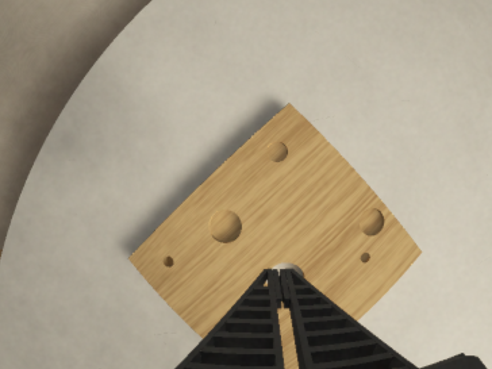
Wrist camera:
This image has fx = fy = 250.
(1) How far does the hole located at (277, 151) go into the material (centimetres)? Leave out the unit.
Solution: 0.3
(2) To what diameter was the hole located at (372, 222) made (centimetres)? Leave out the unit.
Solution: 2.0
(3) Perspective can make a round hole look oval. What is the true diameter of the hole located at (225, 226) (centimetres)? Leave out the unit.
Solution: 2.3
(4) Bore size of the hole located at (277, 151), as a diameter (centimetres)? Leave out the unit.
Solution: 1.4
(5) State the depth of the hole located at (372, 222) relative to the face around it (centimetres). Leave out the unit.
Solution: 0.4
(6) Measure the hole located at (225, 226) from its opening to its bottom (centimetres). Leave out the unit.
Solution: 0.5
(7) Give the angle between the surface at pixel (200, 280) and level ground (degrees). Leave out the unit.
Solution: 0
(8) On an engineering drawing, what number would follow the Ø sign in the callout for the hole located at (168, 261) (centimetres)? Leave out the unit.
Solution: 0.8
